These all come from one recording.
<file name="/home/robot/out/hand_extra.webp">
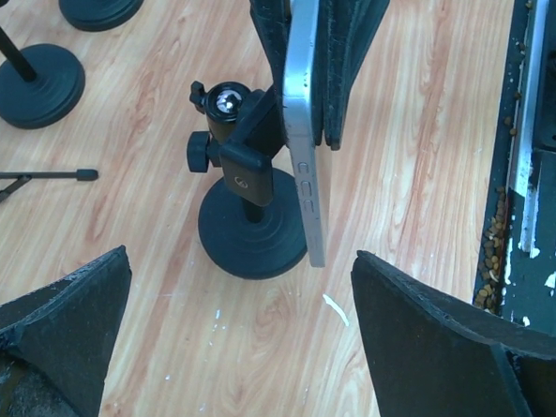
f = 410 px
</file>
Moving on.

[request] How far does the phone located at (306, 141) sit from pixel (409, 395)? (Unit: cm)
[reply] 7.5 centimeters
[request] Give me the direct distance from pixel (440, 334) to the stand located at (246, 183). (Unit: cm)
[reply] 11.5 centimeters
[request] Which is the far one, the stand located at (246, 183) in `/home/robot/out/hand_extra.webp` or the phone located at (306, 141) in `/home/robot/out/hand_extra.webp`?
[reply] The stand
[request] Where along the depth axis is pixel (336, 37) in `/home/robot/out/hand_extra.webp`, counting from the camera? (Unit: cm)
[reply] 14.4 centimeters
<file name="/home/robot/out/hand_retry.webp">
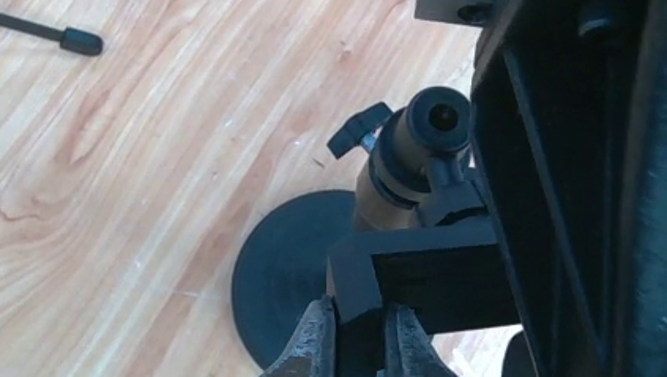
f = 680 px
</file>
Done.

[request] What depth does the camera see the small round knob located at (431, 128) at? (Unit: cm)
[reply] 17.8 centimeters
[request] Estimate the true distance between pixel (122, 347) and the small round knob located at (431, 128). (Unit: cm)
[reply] 23.9 centimeters
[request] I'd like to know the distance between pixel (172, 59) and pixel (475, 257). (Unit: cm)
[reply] 30.3 centimeters
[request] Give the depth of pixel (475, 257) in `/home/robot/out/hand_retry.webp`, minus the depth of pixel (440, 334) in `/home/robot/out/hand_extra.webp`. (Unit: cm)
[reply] 5.8 centimeters
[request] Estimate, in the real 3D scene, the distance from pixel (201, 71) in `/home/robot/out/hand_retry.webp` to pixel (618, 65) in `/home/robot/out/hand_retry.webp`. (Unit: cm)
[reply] 34.2 centimeters
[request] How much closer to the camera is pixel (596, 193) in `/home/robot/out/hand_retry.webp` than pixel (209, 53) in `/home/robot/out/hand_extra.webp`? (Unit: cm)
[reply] 38.0 centimeters
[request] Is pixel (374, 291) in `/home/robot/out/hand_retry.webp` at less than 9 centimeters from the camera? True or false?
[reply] False
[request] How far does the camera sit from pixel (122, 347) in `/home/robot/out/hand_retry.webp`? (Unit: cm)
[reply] 35.0 centimeters
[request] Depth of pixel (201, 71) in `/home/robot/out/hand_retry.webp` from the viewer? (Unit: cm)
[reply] 40.7 centimeters
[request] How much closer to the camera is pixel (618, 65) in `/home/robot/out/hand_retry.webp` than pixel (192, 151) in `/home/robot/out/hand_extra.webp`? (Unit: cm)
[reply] 17.0 centimeters
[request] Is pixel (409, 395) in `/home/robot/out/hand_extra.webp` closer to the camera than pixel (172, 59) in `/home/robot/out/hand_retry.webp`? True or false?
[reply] True
